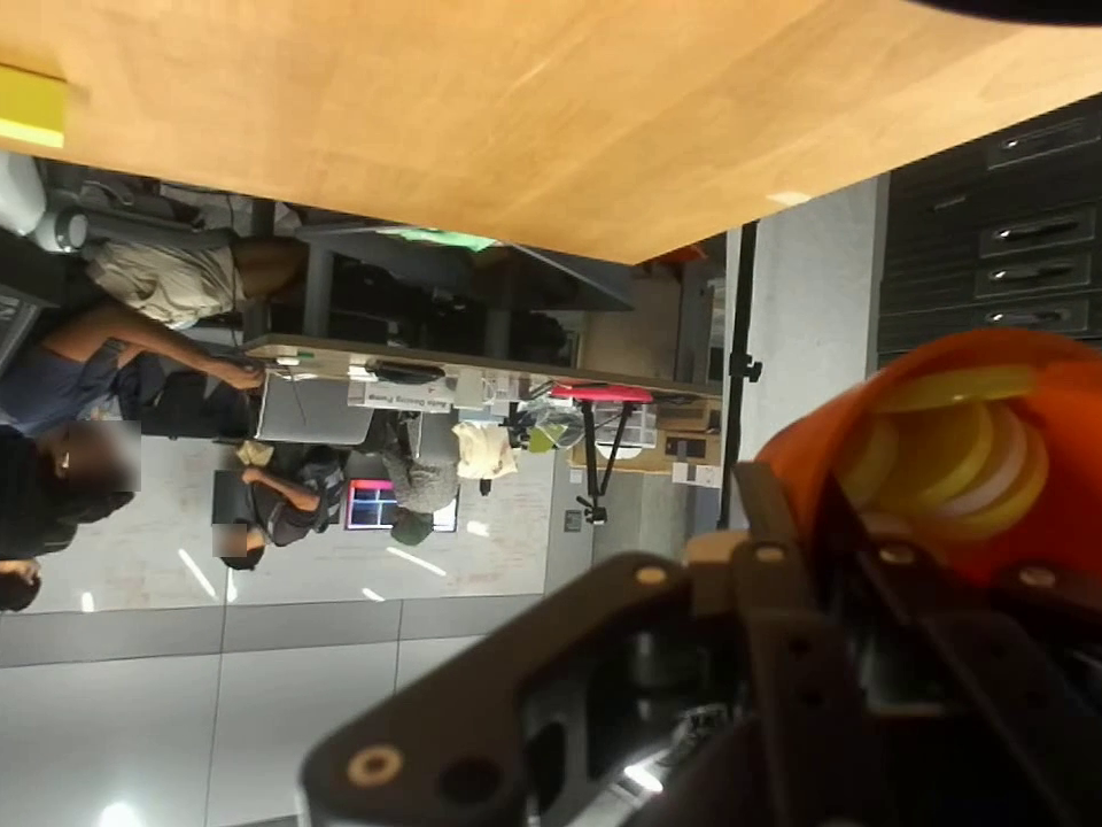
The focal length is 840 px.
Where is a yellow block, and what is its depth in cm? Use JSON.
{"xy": [26, 103], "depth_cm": 44.5}
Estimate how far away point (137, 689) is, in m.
4.460
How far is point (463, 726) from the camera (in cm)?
9.0
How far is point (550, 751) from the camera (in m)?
0.099
